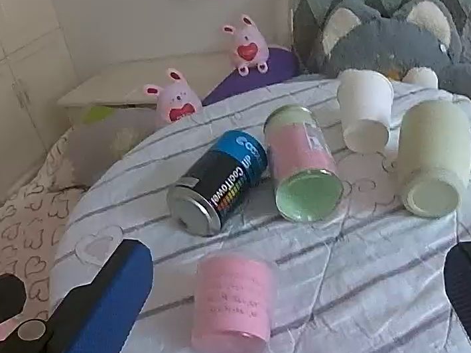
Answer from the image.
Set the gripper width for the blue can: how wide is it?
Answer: Approximately 62 mm
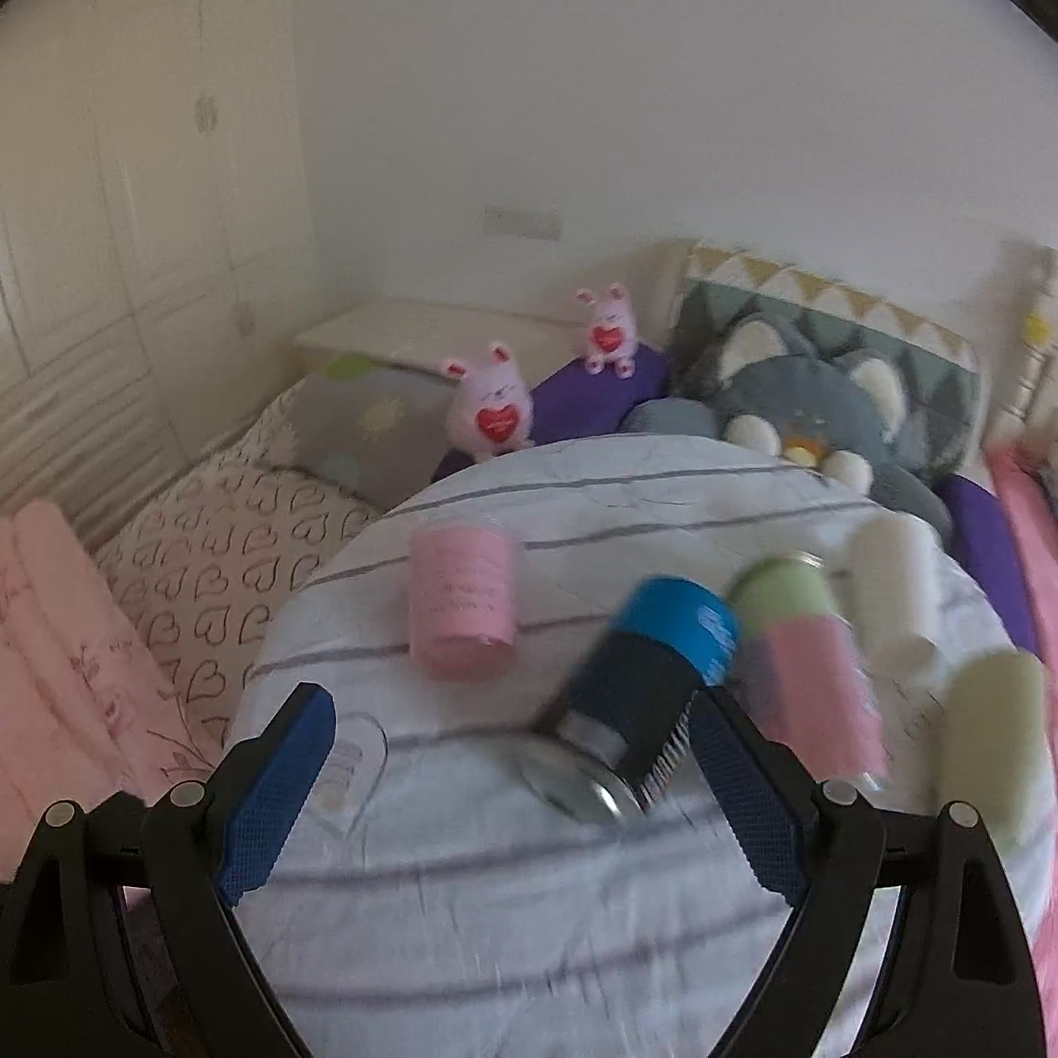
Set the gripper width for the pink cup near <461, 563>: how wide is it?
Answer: Approximately 54 mm
